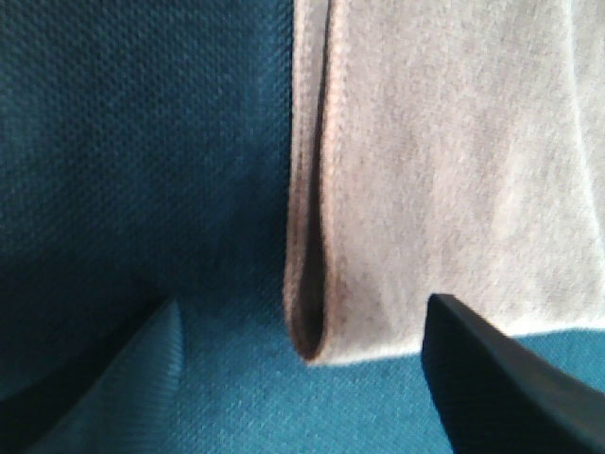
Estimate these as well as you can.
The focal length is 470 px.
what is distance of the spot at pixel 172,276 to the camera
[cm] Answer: 11.1
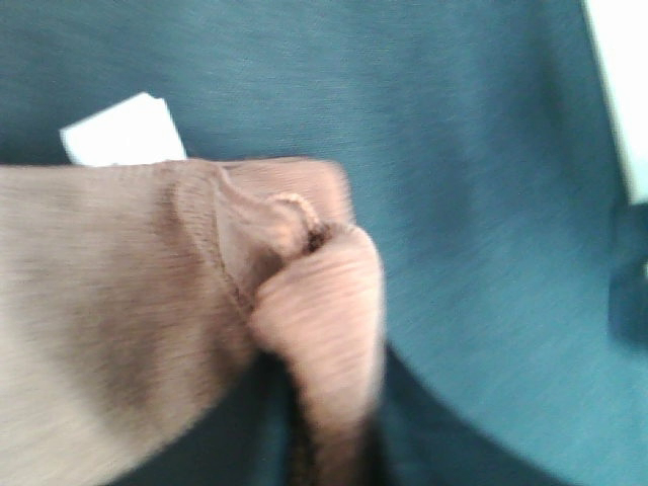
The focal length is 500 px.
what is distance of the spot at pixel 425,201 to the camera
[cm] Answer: 27.5
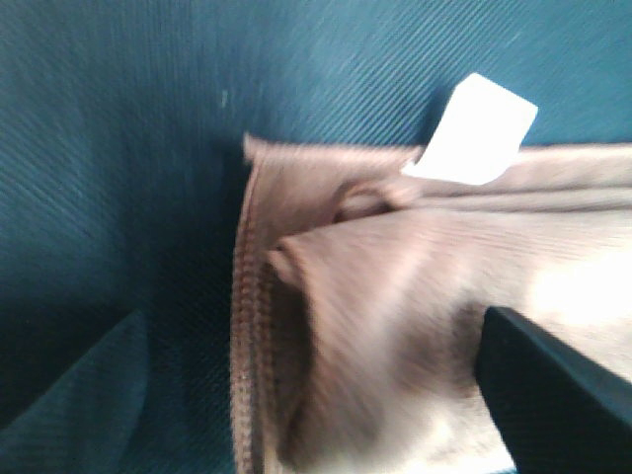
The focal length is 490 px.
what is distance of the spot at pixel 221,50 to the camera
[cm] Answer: 11.6
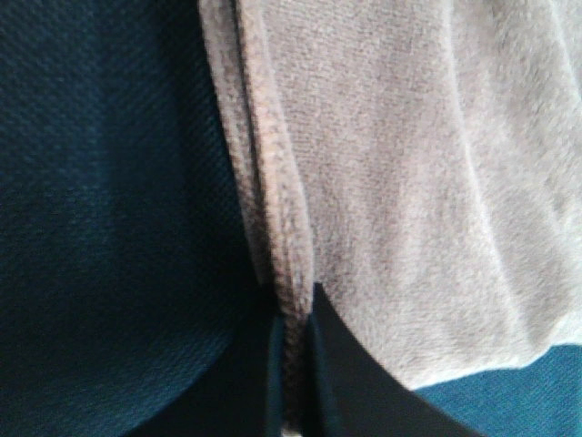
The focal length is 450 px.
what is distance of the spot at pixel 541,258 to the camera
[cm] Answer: 16.8
